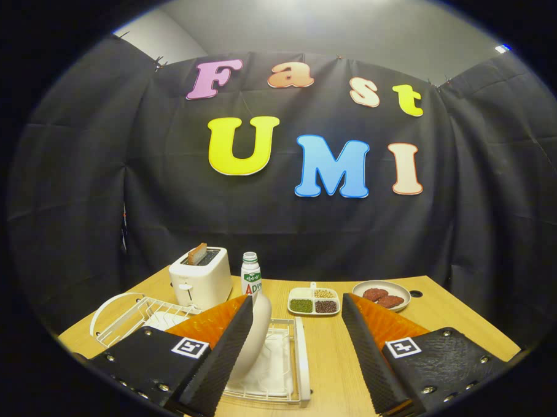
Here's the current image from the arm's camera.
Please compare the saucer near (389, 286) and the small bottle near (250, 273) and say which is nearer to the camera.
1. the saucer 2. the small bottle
2. the small bottle
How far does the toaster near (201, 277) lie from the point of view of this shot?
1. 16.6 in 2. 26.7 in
1. 16.6 in
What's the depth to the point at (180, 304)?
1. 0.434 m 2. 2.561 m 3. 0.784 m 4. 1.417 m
1. 0.434 m
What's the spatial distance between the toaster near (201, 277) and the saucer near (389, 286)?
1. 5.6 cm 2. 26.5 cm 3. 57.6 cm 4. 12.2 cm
3. 57.6 cm
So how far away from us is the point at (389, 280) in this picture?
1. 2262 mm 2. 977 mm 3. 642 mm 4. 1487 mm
3. 642 mm
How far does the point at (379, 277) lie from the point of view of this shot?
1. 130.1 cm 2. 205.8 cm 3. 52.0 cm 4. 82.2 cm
4. 82.2 cm
